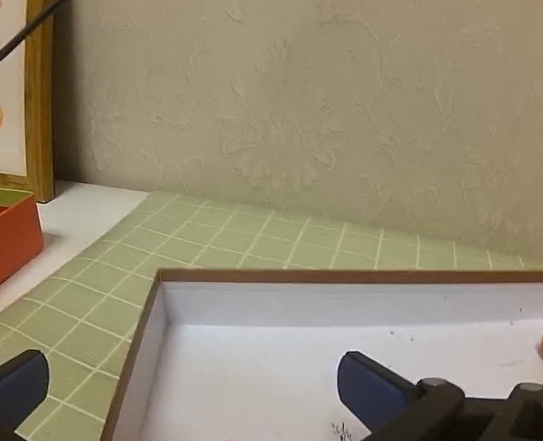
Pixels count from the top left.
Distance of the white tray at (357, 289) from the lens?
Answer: 29.9 cm
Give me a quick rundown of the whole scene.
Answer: A shallow white box or tray with brown edges sits on a green checked surface in front of a beige embossed wall. There's part of an orange-red object and a wooden frame at the left. Dark gripper parts show along the bottom edge.
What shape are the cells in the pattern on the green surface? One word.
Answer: Square
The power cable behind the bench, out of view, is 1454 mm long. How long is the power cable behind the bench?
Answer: The power cable is 1454 mm long.
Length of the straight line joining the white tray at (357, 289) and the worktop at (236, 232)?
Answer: 16.1 cm
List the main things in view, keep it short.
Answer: White tray, green checked cloth, beige wall, wooden frame, orange-red box, gripper parts
